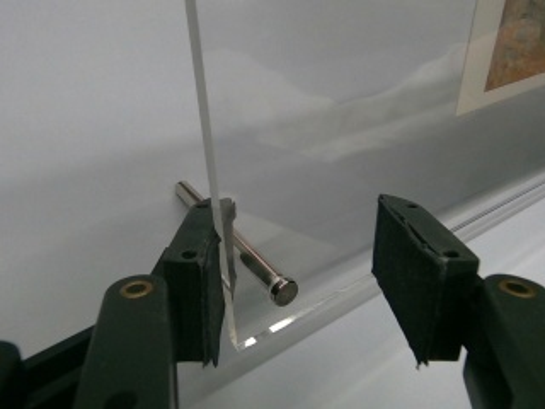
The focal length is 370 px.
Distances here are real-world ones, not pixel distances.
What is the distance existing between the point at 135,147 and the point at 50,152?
0.031 meters

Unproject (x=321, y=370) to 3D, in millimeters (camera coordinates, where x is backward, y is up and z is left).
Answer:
(-121, -55, -16)

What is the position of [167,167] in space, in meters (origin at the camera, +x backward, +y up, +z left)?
(-0.148, 0.015, 0.042)

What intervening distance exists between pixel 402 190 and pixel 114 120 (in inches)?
5.25

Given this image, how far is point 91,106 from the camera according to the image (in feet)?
0.511

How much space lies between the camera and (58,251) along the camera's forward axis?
120 millimetres

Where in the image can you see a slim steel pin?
(246, 253)

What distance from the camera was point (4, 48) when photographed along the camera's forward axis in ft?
0.528

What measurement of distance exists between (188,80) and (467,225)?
149 mm

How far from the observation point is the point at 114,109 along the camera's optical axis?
15.8 centimetres

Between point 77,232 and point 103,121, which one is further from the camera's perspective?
point 103,121

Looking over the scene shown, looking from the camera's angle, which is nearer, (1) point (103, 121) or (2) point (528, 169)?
(1) point (103, 121)

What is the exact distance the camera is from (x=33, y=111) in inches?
5.79

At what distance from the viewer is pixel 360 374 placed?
0.407 feet

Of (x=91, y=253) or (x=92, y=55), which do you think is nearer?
(x=91, y=253)

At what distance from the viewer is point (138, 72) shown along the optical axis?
17.3 cm

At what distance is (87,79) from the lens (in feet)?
0.536

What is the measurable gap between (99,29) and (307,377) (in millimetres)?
185
